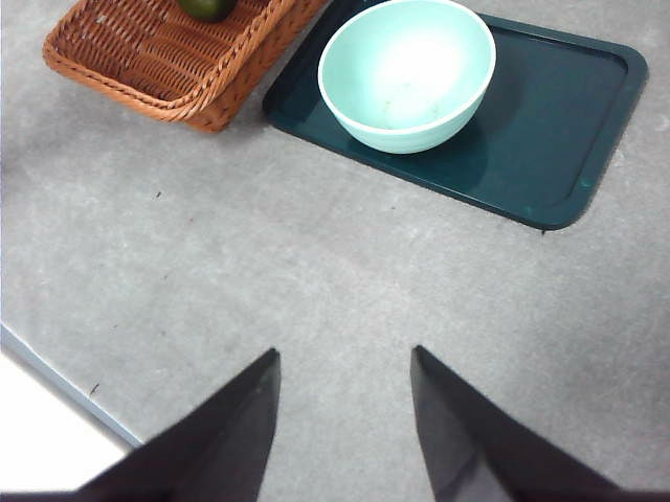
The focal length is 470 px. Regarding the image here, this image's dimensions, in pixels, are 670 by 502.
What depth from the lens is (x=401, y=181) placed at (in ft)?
1.17

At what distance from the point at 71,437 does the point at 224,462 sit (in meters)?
0.31

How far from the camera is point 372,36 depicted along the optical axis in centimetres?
36.3

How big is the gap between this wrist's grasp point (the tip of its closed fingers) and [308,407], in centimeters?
19.3

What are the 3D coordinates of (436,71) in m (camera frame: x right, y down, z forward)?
(0.072, -0.139, 0.368)

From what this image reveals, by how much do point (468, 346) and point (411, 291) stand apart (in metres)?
0.05

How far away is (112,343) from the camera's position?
1.143 feet

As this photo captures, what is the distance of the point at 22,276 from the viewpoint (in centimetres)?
39.0

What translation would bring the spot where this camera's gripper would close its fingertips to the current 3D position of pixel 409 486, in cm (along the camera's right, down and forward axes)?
(3.7, 10.7, 14.9)

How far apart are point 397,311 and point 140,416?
0.19m

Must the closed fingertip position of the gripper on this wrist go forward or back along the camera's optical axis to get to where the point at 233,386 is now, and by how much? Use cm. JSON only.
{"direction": "back", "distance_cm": 2.4}

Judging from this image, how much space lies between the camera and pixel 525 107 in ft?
1.17

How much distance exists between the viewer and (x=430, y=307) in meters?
0.31

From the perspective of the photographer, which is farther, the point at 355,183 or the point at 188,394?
the point at 355,183

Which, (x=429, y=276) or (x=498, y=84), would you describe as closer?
(x=429, y=276)

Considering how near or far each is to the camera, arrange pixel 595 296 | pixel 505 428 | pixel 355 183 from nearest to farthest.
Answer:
pixel 505 428
pixel 595 296
pixel 355 183

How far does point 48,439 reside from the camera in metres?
0.33

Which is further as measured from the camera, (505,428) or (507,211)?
(507,211)

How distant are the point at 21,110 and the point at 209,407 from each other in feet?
1.71

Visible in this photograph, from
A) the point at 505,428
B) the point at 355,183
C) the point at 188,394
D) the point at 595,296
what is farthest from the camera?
the point at 355,183

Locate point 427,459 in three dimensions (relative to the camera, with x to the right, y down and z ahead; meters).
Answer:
(0.019, 0.047, 0.106)

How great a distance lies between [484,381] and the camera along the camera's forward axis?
0.29 m

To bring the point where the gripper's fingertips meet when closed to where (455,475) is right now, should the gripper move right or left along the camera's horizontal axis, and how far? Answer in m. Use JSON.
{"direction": "right", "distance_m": 0.020}

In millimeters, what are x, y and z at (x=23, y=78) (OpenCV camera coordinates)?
(-338, -181, 499)

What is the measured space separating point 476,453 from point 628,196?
30.1 centimetres

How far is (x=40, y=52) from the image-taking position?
511mm

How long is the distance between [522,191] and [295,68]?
226 mm
